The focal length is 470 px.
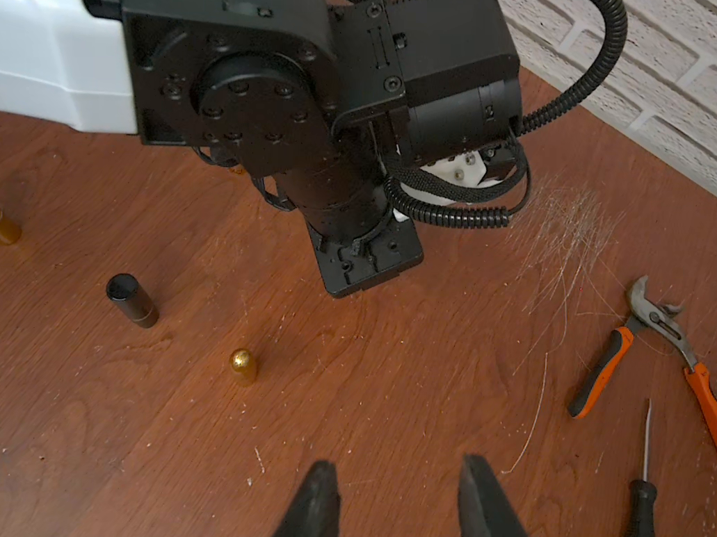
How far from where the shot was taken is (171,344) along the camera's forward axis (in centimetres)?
41.5

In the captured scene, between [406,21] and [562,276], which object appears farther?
[562,276]

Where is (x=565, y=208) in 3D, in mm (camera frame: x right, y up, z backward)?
(242, 66, -519)

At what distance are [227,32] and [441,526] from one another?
0.392 meters

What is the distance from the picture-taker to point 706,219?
547mm

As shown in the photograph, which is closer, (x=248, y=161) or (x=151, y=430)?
(x=248, y=161)

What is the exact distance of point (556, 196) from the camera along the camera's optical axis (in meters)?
0.522

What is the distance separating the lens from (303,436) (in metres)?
0.408

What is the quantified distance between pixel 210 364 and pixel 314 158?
277mm

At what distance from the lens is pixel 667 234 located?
20.87 inches

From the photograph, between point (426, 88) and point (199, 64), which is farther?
point (426, 88)

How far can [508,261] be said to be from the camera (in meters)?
0.487

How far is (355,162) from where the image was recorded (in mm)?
212

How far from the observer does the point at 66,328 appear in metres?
0.408

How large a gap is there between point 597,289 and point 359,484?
1.013 ft

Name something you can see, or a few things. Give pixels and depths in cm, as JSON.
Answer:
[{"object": "screwdriver", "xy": [641, 534], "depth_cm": 40.1}]

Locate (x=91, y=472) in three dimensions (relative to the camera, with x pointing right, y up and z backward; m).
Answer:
(-0.192, -0.137, -0.380)

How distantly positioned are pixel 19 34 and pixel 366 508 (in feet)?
1.232
